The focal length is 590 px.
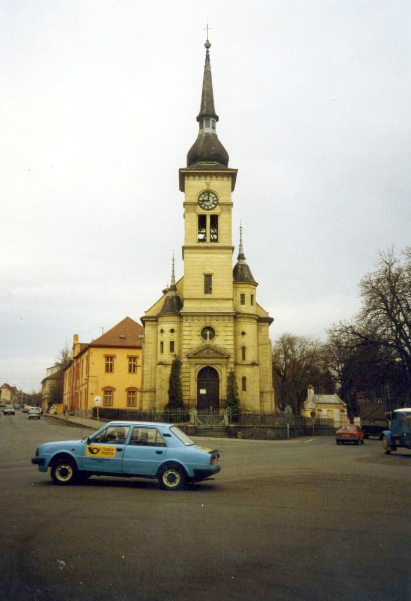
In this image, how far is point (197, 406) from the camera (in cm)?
4278

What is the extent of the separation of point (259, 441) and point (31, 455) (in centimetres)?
1752

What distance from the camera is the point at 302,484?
1332 centimetres

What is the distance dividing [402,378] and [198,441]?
17.4 meters

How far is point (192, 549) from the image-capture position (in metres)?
6.87

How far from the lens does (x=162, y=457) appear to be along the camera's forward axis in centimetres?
1198

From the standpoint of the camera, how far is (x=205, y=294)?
45.3 m

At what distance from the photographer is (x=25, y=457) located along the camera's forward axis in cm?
1850

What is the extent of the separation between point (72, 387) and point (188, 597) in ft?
241

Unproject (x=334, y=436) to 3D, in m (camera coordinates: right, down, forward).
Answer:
(11.35, 11.95, 51.50)

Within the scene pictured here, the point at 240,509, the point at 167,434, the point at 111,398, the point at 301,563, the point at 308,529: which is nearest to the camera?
the point at 301,563

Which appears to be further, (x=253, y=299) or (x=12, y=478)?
(x=253, y=299)

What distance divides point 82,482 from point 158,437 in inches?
76.5

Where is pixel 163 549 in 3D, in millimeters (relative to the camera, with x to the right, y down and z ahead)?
(-490, 2899, 6840)

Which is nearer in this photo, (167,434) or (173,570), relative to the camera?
(173,570)

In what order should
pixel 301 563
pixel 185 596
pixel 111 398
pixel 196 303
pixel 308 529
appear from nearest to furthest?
1. pixel 185 596
2. pixel 301 563
3. pixel 308 529
4. pixel 196 303
5. pixel 111 398

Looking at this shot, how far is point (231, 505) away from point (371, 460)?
44.0 feet

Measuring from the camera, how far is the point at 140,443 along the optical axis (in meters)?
12.2

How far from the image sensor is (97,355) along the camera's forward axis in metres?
63.0

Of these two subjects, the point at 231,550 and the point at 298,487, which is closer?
the point at 231,550

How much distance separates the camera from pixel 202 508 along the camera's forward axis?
31.9 ft

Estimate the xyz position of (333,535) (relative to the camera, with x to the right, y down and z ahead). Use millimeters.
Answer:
(1712, 3142, 7832)

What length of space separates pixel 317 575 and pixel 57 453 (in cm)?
741
